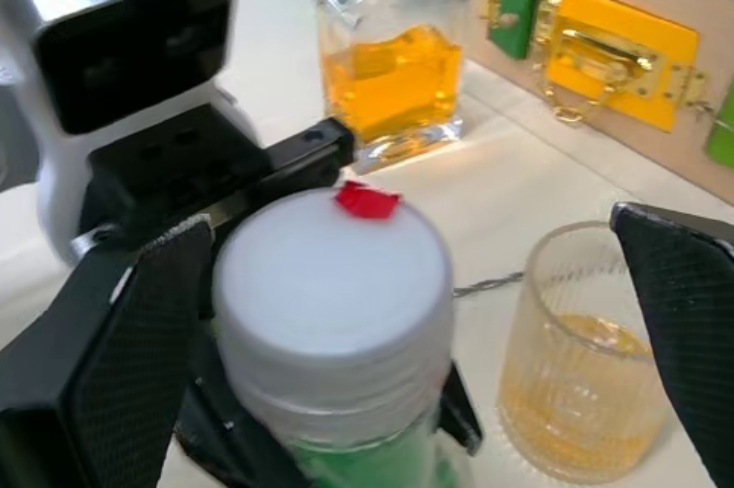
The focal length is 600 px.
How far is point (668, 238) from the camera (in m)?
0.086
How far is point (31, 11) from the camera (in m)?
0.098
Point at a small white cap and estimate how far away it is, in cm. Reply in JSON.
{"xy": [334, 309], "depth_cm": 9.9}
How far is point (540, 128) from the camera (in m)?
0.460
